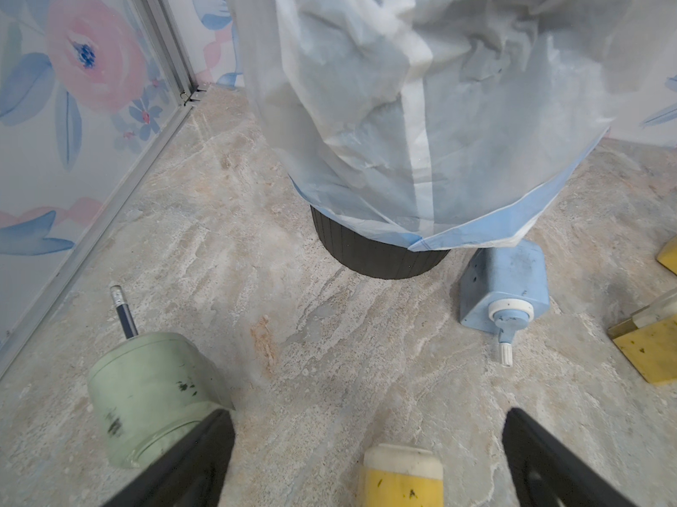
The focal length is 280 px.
the blue pencil sharpener near (503, 282) left/right of gripper	Right
the pale green sharpener near (156, 386) lateral position vs fingertips	Left 12.7 cm
the blue pencil sharpener near (503, 282) depth (from camera)	24.0 cm
jaw tips to the pale green sharpener near (156, 386) forward along the tool axis	5.6 cm
